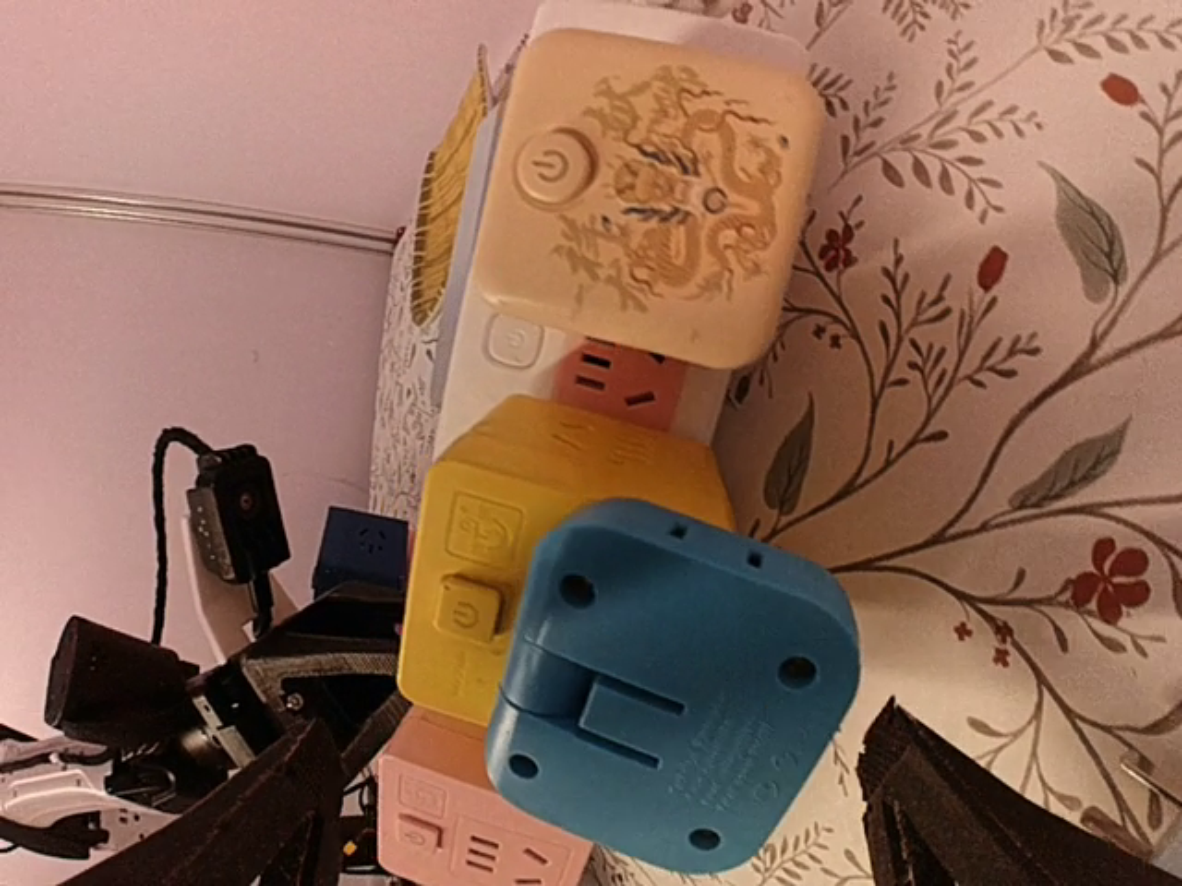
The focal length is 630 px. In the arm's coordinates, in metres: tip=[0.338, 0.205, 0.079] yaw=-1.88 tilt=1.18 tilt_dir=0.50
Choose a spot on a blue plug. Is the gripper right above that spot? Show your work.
Blue plug: pixel (675, 683)
Where the gripper would land: (622, 758)
Offset right in the picture ≈ 0.010 m
Offset up in the picture ≈ 0.014 m
Picture right, in the arm's axes = (cos(yaw), sin(yaw)) = (cos(-1.88), sin(-1.88)) = (-0.304, -0.953)
Picture up, in the arm's axes = (-sin(yaw), cos(yaw)) = (0.953, -0.304)
Move = offset right · picture right + offset up · picture up = 0.010 · (-0.304, -0.953) + 0.014 · (0.953, -0.304) = (0.010, -0.014) m
Target = tip + move = (0.338, 0.205) + (0.010, -0.014) = (0.348, 0.191) m
Length of the move = √(0.010² + (-0.014)²) = 0.017 m
Lined up (within 0.02 m)? 0.017 < 0.02, so yes
